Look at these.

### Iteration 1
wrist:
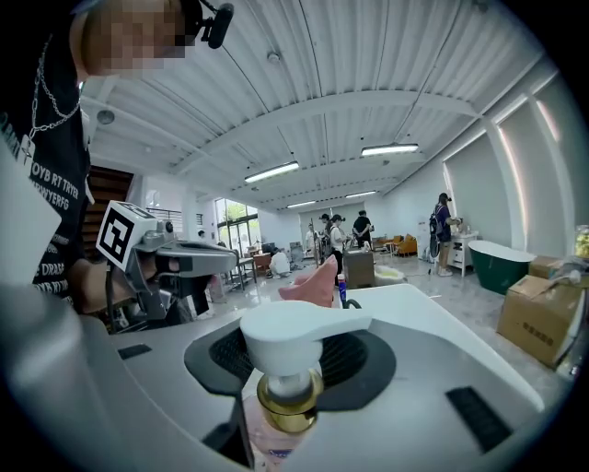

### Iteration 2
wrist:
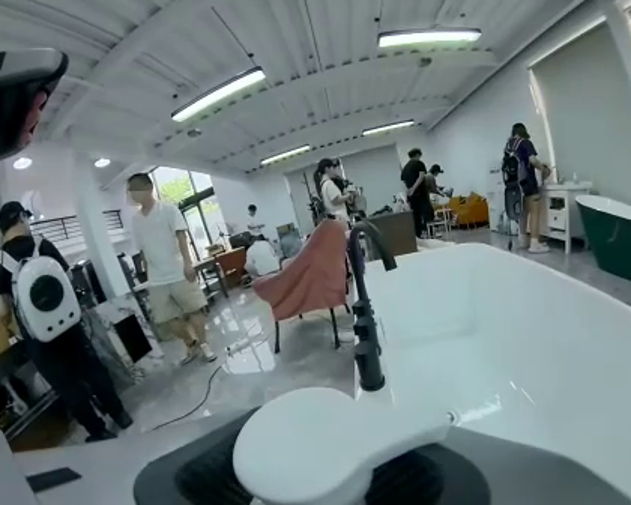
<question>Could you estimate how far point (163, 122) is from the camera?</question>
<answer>approx. 2.73 m</answer>
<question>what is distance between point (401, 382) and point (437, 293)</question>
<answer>approx. 0.55 m</answer>
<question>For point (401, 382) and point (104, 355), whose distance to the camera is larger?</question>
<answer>point (104, 355)</answer>
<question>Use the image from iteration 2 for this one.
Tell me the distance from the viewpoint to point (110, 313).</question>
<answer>approx. 1.54 m</answer>
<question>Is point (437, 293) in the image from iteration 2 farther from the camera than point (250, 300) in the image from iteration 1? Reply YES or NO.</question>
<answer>NO</answer>
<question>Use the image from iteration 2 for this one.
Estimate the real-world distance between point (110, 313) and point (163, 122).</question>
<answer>approx. 2.69 m</answer>
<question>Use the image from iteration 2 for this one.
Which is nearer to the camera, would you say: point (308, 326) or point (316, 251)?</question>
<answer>point (316, 251)</answer>
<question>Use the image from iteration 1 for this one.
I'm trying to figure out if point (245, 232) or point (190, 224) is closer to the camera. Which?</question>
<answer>point (190, 224)</answer>
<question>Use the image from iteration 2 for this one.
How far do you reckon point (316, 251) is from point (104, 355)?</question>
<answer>approx. 2.16 m</answer>
